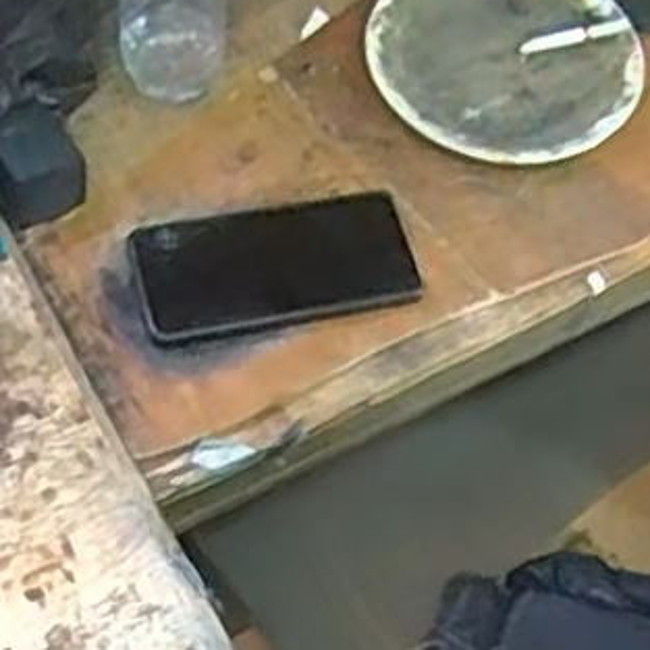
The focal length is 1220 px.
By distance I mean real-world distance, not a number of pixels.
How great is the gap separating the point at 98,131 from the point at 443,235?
226 millimetres

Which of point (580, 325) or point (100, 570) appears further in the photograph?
point (580, 325)

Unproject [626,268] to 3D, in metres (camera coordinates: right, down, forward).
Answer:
(0.183, -0.032, 0.771)

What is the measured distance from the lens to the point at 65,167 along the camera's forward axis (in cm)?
70.3

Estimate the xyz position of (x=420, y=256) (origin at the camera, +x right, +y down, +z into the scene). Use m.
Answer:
(0.057, -0.040, 0.747)

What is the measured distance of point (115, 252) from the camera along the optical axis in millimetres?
728

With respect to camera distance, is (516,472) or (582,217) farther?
(516,472)

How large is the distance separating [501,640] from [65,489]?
934mm

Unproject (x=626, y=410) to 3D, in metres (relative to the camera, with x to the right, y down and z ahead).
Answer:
(0.340, 0.098, 1.407)

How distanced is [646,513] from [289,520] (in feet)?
1.61

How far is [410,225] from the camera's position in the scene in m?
0.76

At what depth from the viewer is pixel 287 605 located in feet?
4.70

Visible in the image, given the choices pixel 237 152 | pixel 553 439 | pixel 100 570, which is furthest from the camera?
pixel 553 439

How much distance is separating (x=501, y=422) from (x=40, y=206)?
2.630 feet

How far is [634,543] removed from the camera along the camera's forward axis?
1.57 meters

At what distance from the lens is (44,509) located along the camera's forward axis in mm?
627

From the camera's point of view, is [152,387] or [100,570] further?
[152,387]

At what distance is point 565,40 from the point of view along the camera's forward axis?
32.88 inches

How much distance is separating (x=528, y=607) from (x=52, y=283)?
0.92 metres

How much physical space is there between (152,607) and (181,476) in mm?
85

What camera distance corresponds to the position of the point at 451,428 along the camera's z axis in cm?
140.9

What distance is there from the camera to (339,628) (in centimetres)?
143.9

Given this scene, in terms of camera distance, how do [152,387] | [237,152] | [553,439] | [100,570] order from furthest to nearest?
[553,439] > [237,152] > [152,387] > [100,570]
